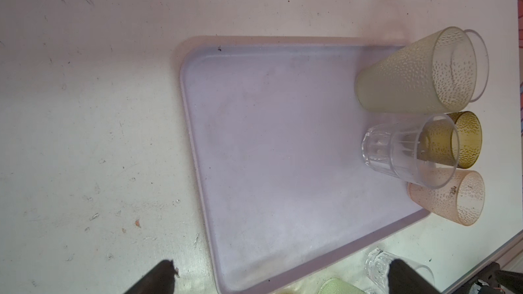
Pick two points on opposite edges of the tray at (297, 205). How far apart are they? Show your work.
Physical size ≈ 27.4 cm
Opposite edges: (285, 44), (324, 266)
Apparent size = √((324 − 285)² + (266 − 44)²) = 225 px
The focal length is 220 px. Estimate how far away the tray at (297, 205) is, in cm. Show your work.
Depth = focal length × physical size / apparent size = 220 × 27.4 / 225 = 26.8 cm
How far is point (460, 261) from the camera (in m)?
0.46
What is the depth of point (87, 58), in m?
0.19
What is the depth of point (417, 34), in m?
0.37
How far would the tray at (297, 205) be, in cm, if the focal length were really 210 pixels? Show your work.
Depth = focal length × physical size / apparent size = 210 × 27.4 / 225 = 25.6 cm
